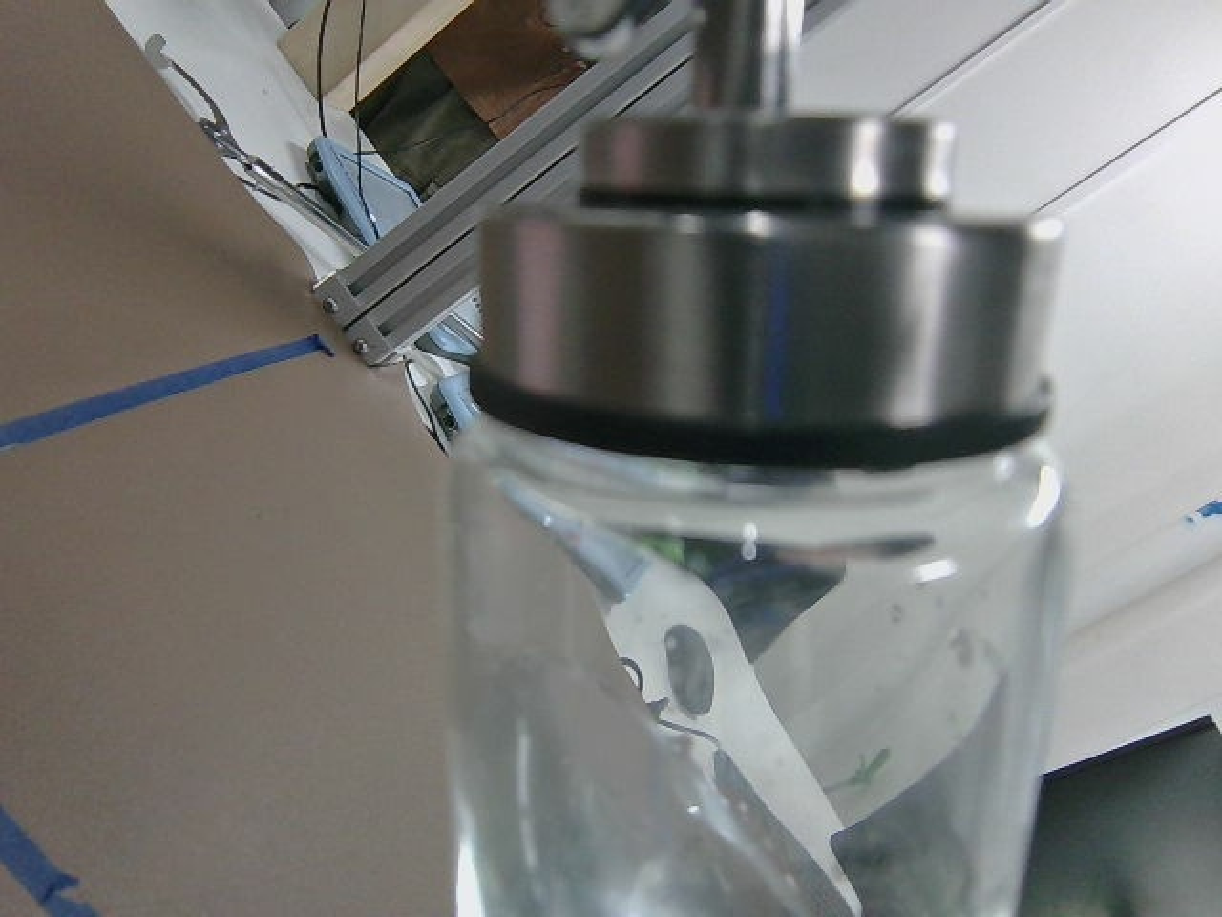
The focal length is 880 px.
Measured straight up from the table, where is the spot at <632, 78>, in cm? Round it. approximately 25 centimetres
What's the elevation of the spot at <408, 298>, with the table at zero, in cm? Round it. approximately 6 centimetres
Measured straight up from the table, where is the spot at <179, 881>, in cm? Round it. approximately 0 centimetres
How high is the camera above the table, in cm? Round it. approximately 26 centimetres
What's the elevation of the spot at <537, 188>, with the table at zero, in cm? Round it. approximately 17 centimetres
